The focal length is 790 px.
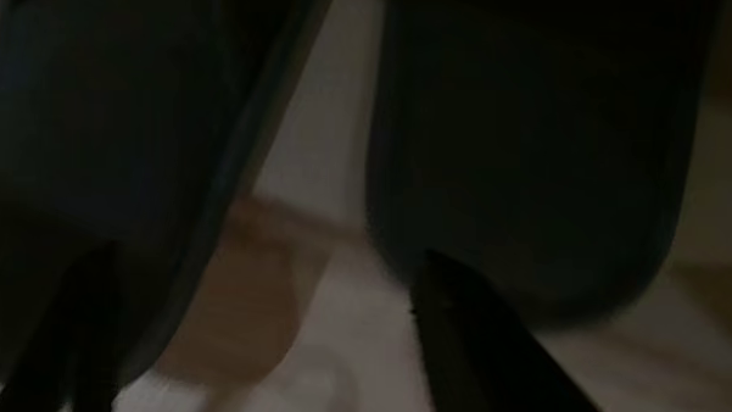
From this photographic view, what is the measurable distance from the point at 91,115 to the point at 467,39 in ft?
0.336

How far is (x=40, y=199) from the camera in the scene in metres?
0.205

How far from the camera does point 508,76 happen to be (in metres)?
0.223

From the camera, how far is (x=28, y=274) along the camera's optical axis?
200mm

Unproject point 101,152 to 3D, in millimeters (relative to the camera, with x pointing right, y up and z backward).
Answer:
(-72, 15, -208)

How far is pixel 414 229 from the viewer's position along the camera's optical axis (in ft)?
0.704

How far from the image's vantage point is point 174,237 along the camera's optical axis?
0.203m

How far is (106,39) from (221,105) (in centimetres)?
3.8

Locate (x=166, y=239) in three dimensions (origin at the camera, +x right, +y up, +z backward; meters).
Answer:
(-0.053, -0.009, -0.203)

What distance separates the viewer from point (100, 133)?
8.23 inches

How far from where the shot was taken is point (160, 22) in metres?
0.216

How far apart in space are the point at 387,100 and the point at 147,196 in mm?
70

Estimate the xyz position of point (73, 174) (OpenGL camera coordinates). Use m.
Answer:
(-0.080, 0.009, -0.206)

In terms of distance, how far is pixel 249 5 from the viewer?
0.216m

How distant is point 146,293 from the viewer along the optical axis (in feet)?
0.663

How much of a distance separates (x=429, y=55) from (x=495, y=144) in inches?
1.15
